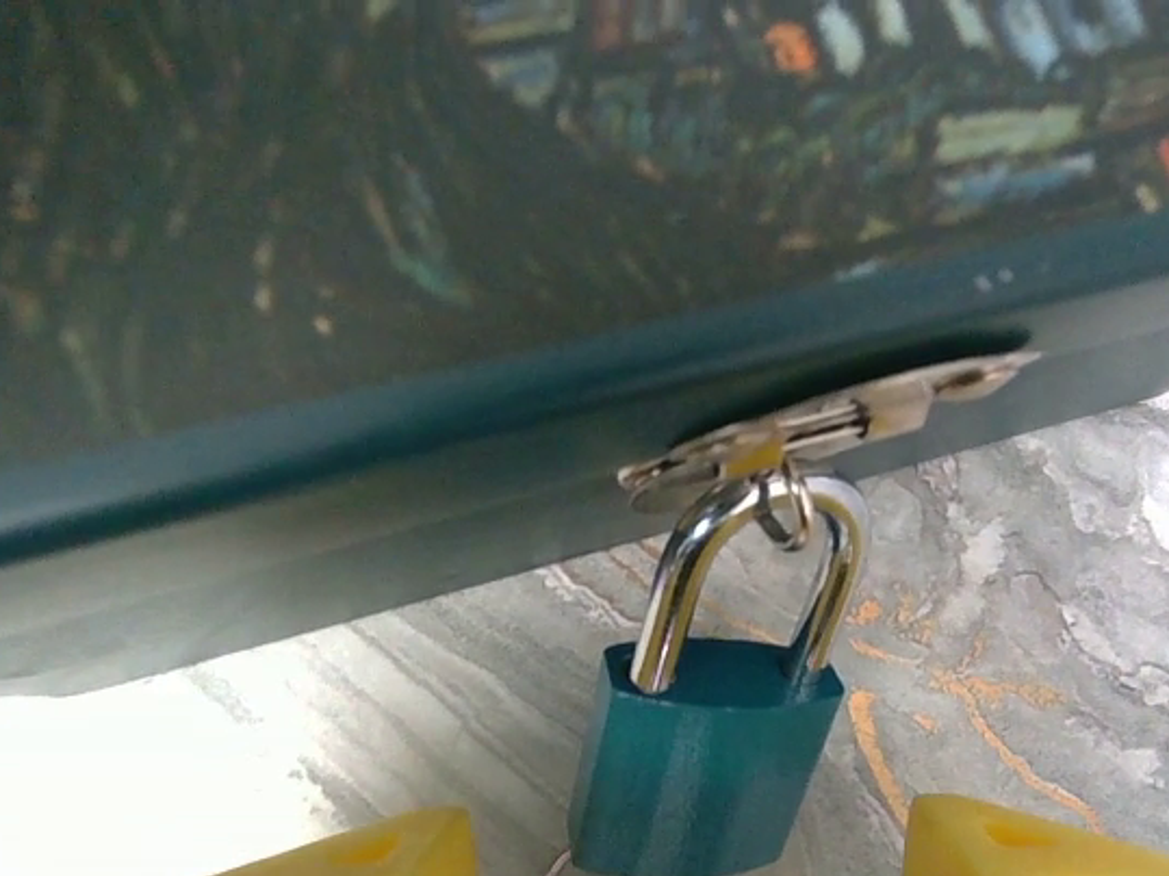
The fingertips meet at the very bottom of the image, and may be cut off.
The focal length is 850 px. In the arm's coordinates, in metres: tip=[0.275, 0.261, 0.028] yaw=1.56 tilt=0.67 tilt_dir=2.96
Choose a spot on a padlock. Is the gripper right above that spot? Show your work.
Padlock: pixel (710, 727)
Where the gripper would land: (691, 841)
Error right in the picture ≈ 0.000 m
Error up in the picture ≈ 0.013 m
Picture right, in the arm's axes = (cos(yaw), sin(yaw)) = (cos(1.56), sin(1.56)) = (0.011, 1.000)
Picture up, in the arm's axes = (-sin(yaw), cos(yaw)) = (-1.000, 0.011)
Move = error right * picture right + error up * picture up = 0.000 * (0.011, 1.000) + 0.013 * (-1.000, 0.011) = (-0.013, 0.000) m
New position = tip + move = (0.275, 0.261) + (-0.013, 0.000) = (0.262, 0.261) m
Distance to move = sqrt((-0.013)^2 + 0.000^2) = 0.013 m
Lined up (within 0.02 m)? 0.013 < 0.02, so yes
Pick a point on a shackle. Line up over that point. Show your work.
Shackle: pixel (734, 504)
Where the gripper would land: (691, 841)
Error right in the picture ≈ 0.001 m
Error up in the picture ≈ 0.032 m
Picture right, in the arm's axes = (cos(yaw), sin(yaw)) = (cos(1.56), sin(1.56)) = (0.011, 1.000)
Picture up, in the arm's axes = (-sin(yaw), cos(yaw)) = (-1.000, 0.011)
Move = error right * picture right + error up * picture up = 0.001 * (0.011, 1.000) + 0.032 * (-1.000, 0.011) = (-0.032, 0.001) m
New position = tip + move = (0.275, 0.261) + (-0.032, 0.001) = (0.243, 0.262) m
Distance to move = sqrt((-0.032)^2 + 0.001^2) = 0.032 m
Already lined up (within 0.02 m)? 0.032 >= 0.02, so no
